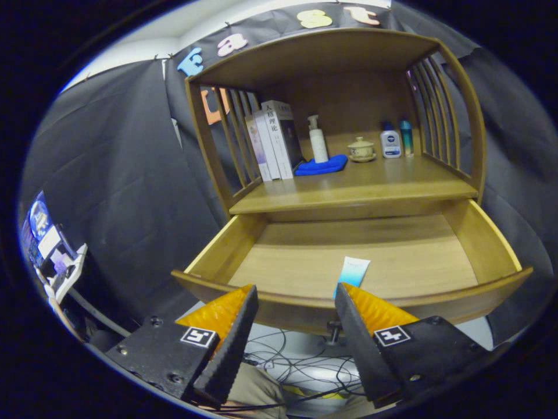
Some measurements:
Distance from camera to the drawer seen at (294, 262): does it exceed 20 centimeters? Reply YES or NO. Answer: YES.
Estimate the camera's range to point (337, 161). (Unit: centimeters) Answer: 52.2 centimeters.
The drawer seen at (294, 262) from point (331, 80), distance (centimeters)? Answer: 63.9 centimeters.
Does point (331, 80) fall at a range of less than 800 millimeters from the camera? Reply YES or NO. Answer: YES.
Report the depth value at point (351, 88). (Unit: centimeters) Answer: 45.0 centimeters.
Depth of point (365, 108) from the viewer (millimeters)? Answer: 475 millimeters.
